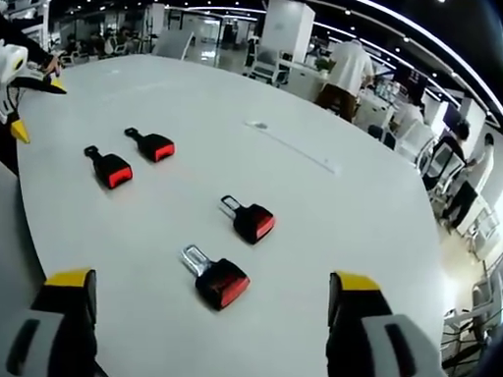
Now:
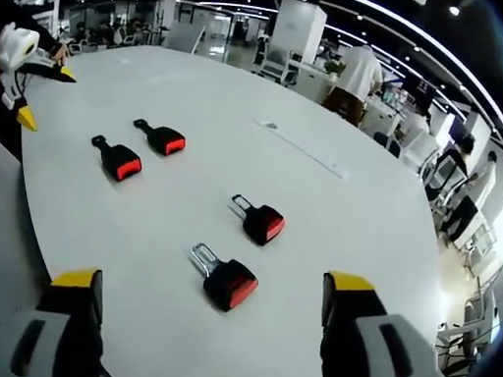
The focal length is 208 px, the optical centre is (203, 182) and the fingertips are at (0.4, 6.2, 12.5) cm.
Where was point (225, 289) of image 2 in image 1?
[216, 288]
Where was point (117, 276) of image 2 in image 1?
[112, 279]
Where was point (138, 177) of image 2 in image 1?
[129, 184]
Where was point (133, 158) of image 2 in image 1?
[124, 166]
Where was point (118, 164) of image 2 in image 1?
[110, 172]
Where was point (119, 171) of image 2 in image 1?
[111, 179]
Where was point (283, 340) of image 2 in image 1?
[278, 336]
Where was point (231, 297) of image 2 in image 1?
[222, 296]
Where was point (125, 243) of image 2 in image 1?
[119, 248]
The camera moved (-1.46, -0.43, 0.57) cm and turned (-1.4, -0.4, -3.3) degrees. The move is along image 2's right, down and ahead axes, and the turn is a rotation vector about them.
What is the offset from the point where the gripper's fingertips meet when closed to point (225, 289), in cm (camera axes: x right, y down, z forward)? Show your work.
Match in image 1: (216, 288)
Lens distortion: too large to triangulate
Depth by eye: about 19.5 cm
Right of the camera: about 2.4 cm
Down from the camera: about 11.1 cm
From the fingertips = (right, down, depth) - fingertips = (2.4, 11.1, 19.5) - (0.4, 6.2, 12.5) = (2.0, 4.9, 7.0) cm
Between the fingers? no
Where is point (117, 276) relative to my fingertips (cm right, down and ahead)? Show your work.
Match in image 1: (112, 279)
Lens distortion: too large to triangulate
Depth by eye: about 21.2 cm
Right of the camera: about -10.1 cm
Down from the camera: about 11.0 cm
From the fingertips = (right, down, depth) - fingertips = (-10.1, 11.0, 21.2) - (0.4, 6.2, 12.5) = (-10.5, 4.8, 8.7) cm
Between the fingers? no
